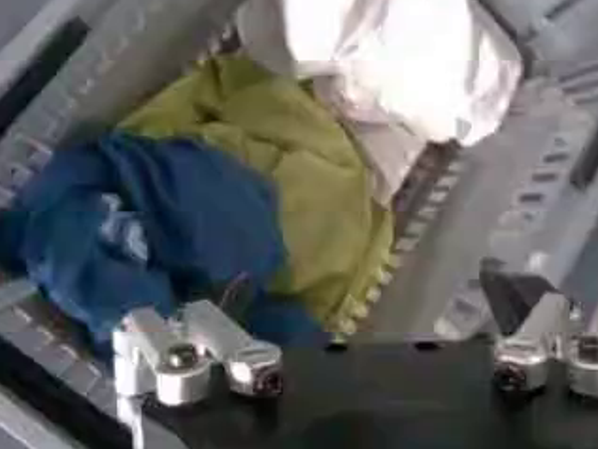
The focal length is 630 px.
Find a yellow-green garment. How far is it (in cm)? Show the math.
Pixel: (232, 106)
Opposite edges: (185, 77), (374, 282)
Size in the image = sqrt((374 - 185)^2 + (282 - 77)^2) = 279 px
Actual size: about 21.8 cm
Distance from the camera = focal length * actual size / size in the image = 630 * 21.8 / 279 = 49.2 cm
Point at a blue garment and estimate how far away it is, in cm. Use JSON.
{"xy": [140, 225], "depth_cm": 37.3}
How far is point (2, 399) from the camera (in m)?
0.272
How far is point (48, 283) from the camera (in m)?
0.343
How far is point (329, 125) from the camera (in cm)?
48.3
